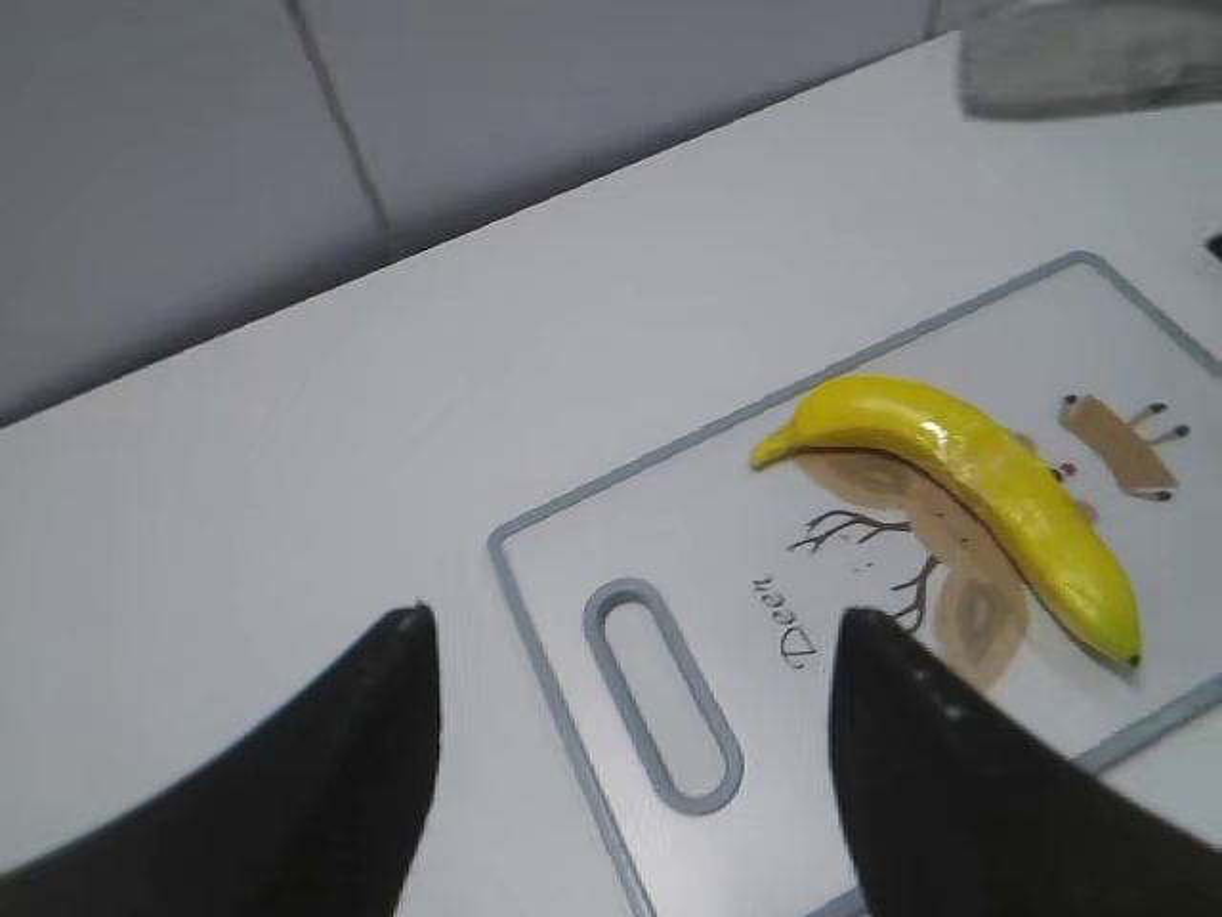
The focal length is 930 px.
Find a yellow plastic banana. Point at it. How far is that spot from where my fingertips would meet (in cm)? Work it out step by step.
Where the fingertips would meet: pixel (632, 684), depth ≈ 12.0 cm
Yellow plastic banana: pixel (913, 421), depth ≈ 43.9 cm
Ahead = object depth - fingertip depth = 43.9 - 12.0 = 31.9 cm
Right of the fingertips ≈ 13.7 cm
Down from the fingertips ≈ -3.7 cm
Straight-line distance = √(ahead² + right² + down²) = √(31.9² + 13.7² + (-3.7)²) = 34.9 cm
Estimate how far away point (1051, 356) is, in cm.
48.2
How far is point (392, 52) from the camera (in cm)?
53.5
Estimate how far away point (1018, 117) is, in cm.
58.1
